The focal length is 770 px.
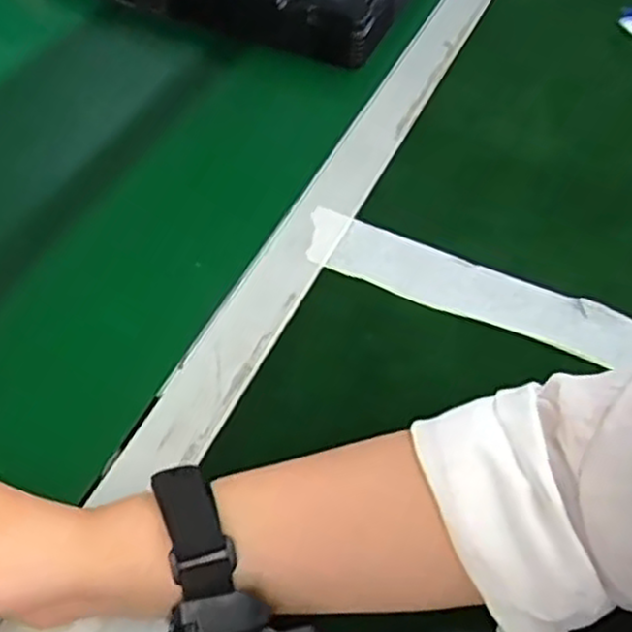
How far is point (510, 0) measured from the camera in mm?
807

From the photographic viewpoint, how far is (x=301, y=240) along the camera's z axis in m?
0.538

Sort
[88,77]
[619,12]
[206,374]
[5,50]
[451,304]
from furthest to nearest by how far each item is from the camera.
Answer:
[619,12]
[5,50]
[88,77]
[451,304]
[206,374]

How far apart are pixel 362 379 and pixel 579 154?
12.70 inches

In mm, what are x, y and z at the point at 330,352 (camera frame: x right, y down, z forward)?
(9, 22, 476)

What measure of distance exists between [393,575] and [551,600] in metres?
0.068

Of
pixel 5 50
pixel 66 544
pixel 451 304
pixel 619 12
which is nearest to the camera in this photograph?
pixel 66 544

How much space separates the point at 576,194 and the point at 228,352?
0.327 meters

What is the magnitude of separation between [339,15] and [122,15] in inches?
8.60

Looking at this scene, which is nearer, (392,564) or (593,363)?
(392,564)

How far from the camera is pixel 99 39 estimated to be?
706 millimetres

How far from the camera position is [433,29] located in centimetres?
88.6

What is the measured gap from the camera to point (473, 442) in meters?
0.351

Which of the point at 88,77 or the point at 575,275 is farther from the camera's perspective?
the point at 88,77

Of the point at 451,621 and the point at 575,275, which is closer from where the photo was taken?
the point at 451,621

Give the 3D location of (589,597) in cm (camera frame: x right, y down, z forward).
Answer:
(11.8, 12.1, 33.8)

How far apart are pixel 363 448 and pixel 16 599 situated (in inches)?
6.52

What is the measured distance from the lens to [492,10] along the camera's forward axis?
0.794m

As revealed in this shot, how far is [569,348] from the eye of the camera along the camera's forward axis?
0.500m

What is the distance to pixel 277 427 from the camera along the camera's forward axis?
17.46 inches

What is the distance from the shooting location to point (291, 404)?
17.88 inches

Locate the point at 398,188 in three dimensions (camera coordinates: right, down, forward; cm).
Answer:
(6.1, -9.4, 56.6)
